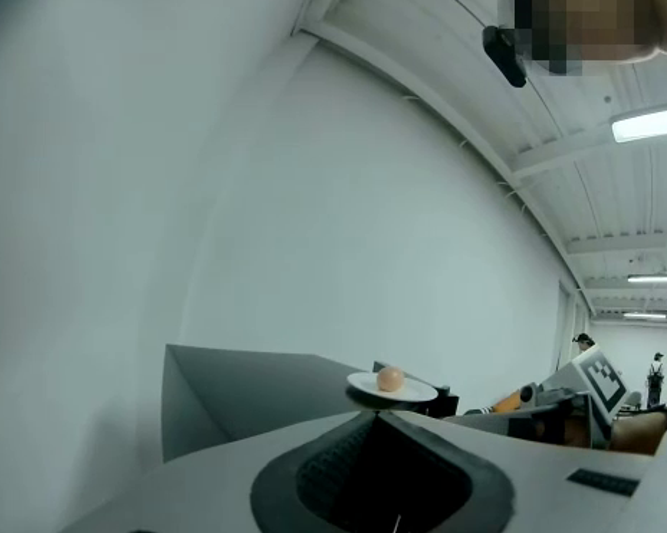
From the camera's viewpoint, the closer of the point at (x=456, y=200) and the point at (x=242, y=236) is the point at (x=242, y=236).
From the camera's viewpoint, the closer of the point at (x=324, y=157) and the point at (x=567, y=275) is the point at (x=324, y=157).
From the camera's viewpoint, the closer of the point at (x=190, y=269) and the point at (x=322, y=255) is the point at (x=190, y=269).
